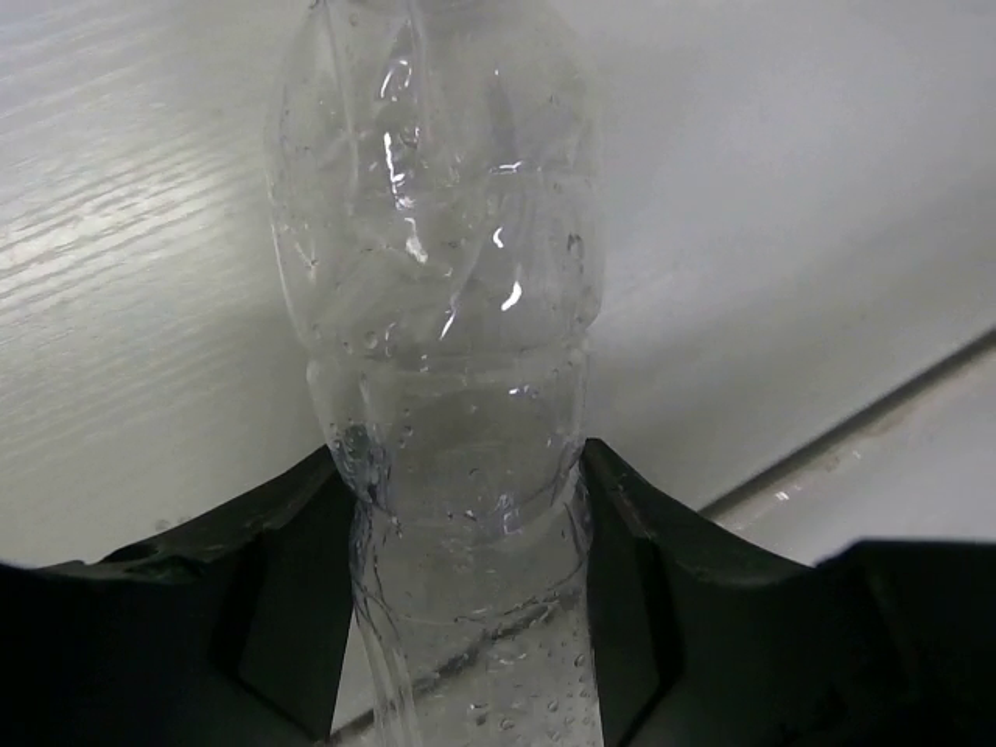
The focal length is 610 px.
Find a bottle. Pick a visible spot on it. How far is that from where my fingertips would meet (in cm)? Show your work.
Where the fingertips would meet: at (473, 447), depth ≈ 14.9 cm
Bottle: at (433, 133), depth ≈ 14.5 cm
Ahead = object depth - fingertip depth = 14.5 - 14.9 = -0.4 cm
Right of the fingertips ≈ -0.9 cm
Down from the fingertips ≈ -7.5 cm
Straight-line distance = √(ahead² + right² + down²) = √((-0.4)² + (-0.9)² + (-7.5)²) = 7.6 cm
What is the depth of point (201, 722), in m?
0.070
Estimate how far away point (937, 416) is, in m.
0.224
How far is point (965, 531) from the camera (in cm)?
24.4
